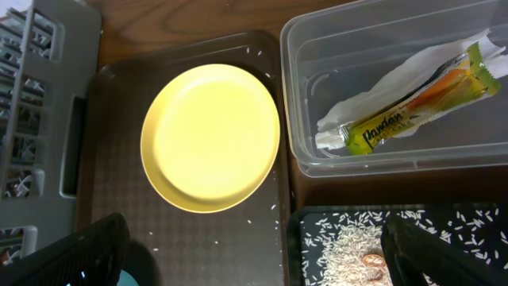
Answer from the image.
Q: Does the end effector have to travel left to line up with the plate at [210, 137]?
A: yes
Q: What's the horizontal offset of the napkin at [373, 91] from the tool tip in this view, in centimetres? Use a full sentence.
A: The lateral shift required before the jaws line up with the napkin at [373, 91] is 12.4 centimetres right.
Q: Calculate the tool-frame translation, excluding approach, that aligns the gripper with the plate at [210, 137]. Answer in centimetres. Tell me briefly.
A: Move the gripper 5.4 centimetres left and 6.1 centimetres down.
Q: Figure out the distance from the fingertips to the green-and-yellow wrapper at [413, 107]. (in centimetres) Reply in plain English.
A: Straight-line range from the fingertips to the green-and-yellow wrapper at [413, 107]: 21.3 centimetres.
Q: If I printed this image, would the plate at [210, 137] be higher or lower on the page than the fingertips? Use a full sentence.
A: In the image, the plate at [210, 137] appears higher than the fingertips.
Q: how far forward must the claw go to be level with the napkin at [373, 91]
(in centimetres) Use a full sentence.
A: The fingertips would draw level with the napkin at [373, 91] after a forward move of 19.0 centimetres.
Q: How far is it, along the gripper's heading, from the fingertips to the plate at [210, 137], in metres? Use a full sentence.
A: Moving straight along its axis, the tool tip reaches the level of the plate at [210, 137] after 0.233 metres.
